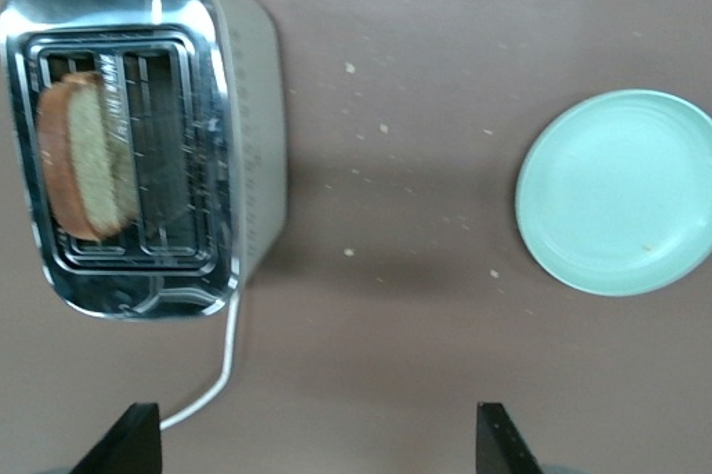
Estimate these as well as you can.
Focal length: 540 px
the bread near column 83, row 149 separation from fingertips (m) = 0.250
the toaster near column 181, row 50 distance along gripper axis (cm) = 18.9
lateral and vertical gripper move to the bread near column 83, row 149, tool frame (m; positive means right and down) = [-0.158, -0.086]
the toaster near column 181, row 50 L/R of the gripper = left
